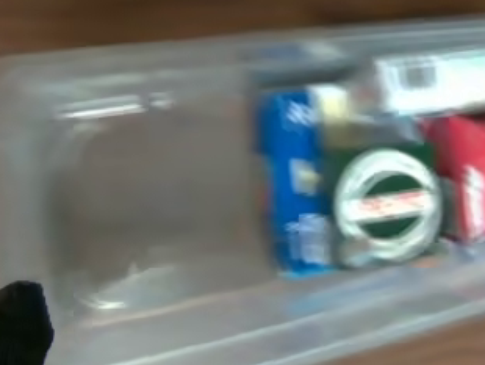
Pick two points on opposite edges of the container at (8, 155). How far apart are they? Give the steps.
Actual size ≈ 20.1 cm
Opposite edges: (301, 31), (331, 358)
Size in pixels = sqrt((331 - 301)^2 + (358 - 31)^2) = 328 px
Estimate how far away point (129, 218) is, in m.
0.278
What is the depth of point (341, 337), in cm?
30.5
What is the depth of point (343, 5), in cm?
33.2
